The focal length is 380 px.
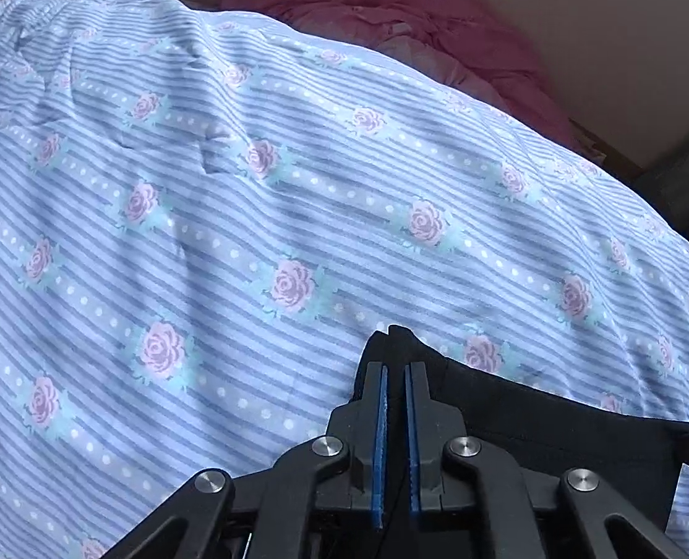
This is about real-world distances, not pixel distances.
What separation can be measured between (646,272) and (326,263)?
20.1 cm

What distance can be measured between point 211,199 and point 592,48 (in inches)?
40.68

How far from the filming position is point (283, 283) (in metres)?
0.156

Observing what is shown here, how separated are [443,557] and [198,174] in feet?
0.647

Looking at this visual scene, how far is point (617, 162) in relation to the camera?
3.069 feet

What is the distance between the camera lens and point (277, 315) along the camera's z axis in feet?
0.497

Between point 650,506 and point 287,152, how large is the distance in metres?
0.273

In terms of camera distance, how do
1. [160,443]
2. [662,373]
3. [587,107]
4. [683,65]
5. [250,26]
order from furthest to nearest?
1. [587,107]
2. [683,65]
3. [250,26]
4. [662,373]
5. [160,443]

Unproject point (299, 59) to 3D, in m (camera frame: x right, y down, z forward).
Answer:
(-0.033, -0.140, 0.212)

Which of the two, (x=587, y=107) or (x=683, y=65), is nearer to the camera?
(x=683, y=65)

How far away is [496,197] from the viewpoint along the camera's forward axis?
185 millimetres

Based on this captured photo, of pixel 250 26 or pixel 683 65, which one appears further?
pixel 683 65

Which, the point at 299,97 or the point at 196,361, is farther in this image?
the point at 299,97

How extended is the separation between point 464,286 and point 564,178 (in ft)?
0.401

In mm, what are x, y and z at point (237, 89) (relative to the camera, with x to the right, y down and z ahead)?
(-64, -107, 192)

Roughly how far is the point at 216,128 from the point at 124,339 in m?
0.113

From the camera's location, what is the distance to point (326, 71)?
0.209m

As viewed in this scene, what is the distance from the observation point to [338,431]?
87mm

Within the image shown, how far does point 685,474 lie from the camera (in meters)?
0.139

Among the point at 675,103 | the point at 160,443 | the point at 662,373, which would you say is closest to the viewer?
the point at 160,443

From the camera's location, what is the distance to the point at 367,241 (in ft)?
0.550

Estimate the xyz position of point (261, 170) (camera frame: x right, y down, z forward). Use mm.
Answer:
(-41, -52, 175)

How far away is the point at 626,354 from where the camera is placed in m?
0.164
